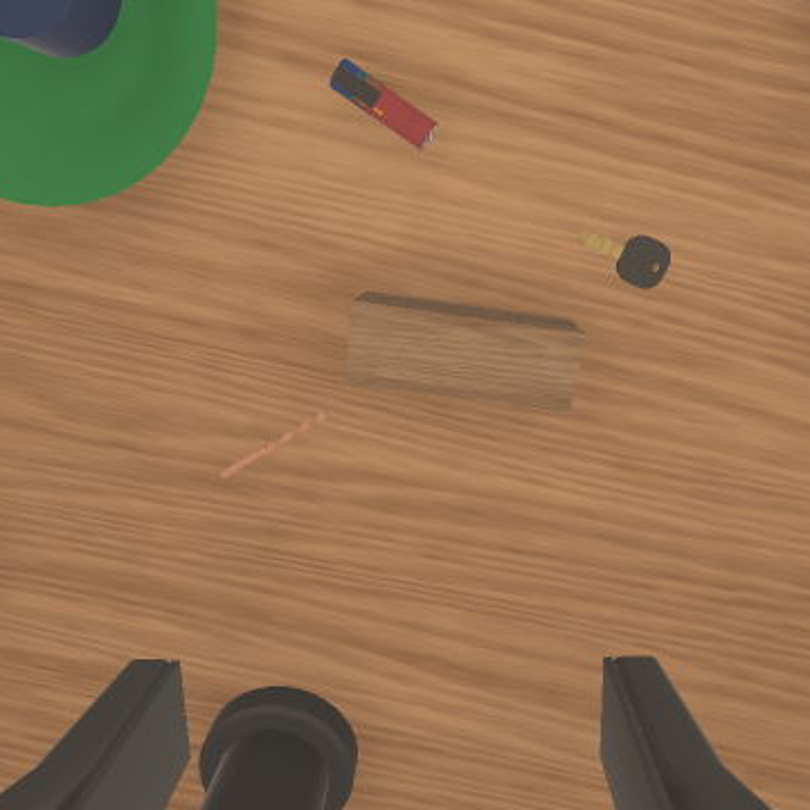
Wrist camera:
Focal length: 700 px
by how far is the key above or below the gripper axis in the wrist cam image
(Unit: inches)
2.5 up
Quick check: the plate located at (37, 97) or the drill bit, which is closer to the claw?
drill bit
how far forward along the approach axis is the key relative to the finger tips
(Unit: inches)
10.0
